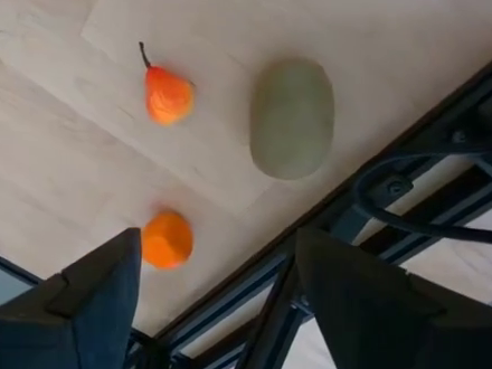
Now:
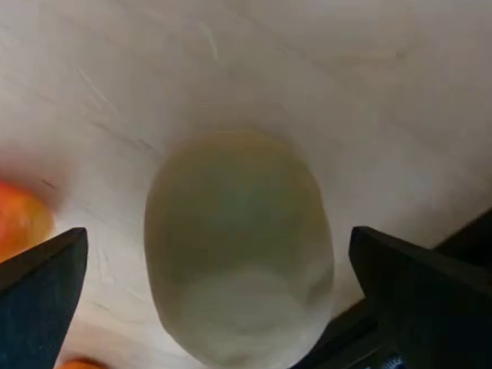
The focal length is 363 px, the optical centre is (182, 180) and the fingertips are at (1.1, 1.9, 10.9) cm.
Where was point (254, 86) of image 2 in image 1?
[308, 39]
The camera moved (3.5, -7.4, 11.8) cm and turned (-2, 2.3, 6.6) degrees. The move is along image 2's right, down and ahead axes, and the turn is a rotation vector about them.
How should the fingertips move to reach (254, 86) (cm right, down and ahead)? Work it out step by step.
In image 1: (308, 39)
Lens distortion: small
With the camera's turn undone = (308, 39) rotated by (2, -2.3, -6.6) degrees = (276, 13)
Disparity in y = 13 − 86 = -73 px
Pixels from centre = 13 − 180 = -167 px
Depth = (focal length × move down − pixels from centre × move ahead) / disparity = (363 × (-7.4) − (-167) × 11.8) / (-73) = (-2686.2 − (-1970.6)) / (-73) = -715.6 / (-73) = 9.8 cm
Right of the camera = (x − centre x) × depth / focal length = (254 − 182) × 9.8 / 363 = 1.9 cm
Down from the camera = (y − centre y) × depth / focal length = (86 − 180) × 9.8 / 363 = -2.5 cm
Offset = (right, down, depth) − fingertips = (1.9, -2.5, 9.8) − (1.1, 1.9, 10.9) = (0.8, -4.4, -1.1) cm
Between the fingers? no
